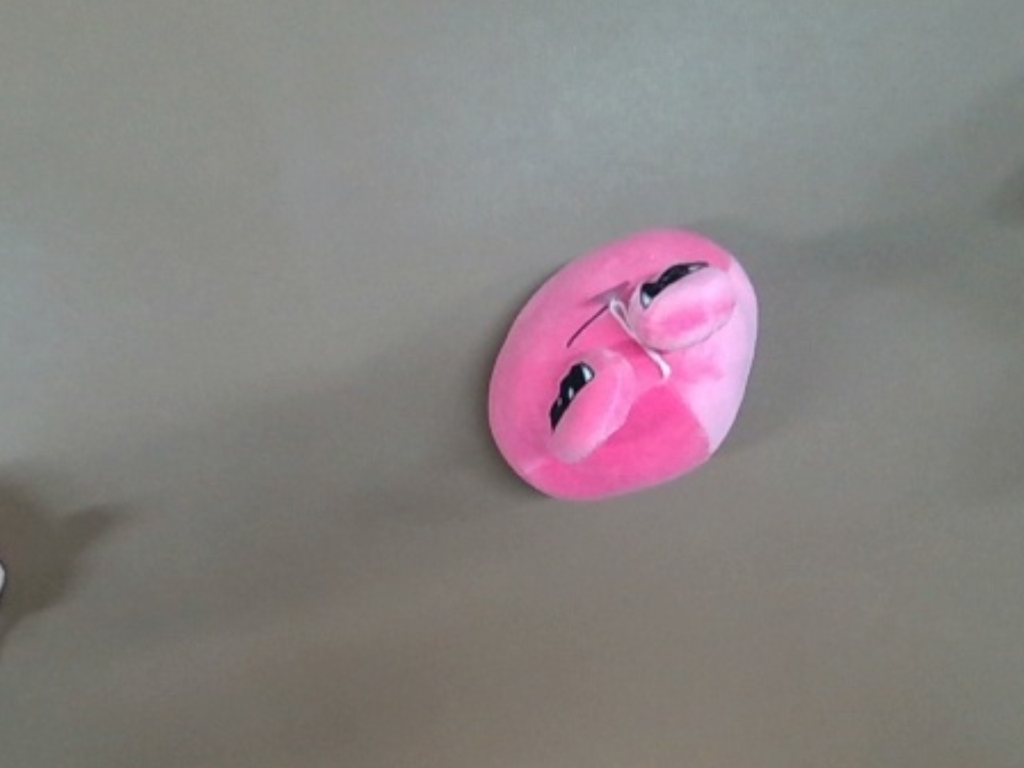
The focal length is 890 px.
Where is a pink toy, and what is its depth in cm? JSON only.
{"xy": [620, 376], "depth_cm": 46.6}
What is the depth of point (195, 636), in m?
0.739
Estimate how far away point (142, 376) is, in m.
0.673
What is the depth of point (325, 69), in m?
0.601
